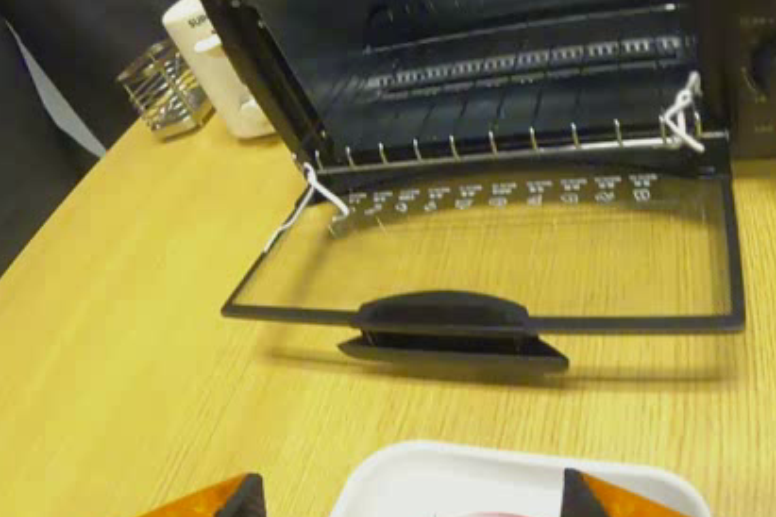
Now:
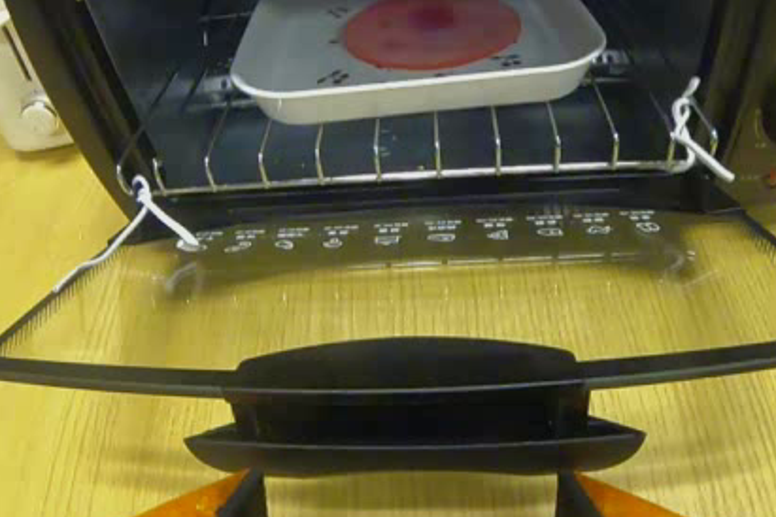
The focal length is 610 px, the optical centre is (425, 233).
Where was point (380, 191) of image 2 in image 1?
[468, 163]
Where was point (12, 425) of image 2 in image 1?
[214, 321]
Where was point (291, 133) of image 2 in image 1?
[430, 118]
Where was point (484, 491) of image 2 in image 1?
[511, 366]
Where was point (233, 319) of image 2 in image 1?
[373, 250]
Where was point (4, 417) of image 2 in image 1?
[210, 316]
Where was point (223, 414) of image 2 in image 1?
[355, 309]
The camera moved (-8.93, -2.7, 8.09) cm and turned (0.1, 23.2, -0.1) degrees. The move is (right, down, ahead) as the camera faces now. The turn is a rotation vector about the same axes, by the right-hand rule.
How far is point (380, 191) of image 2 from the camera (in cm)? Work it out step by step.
In image 1: (468, 163)
Lens distortion: too large to triangulate
Depth by eye ≈ 23.7 cm
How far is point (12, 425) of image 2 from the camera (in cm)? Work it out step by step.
In image 1: (214, 321)
Lens distortion: too large to triangulate
Depth by eye ≈ 18.7 cm
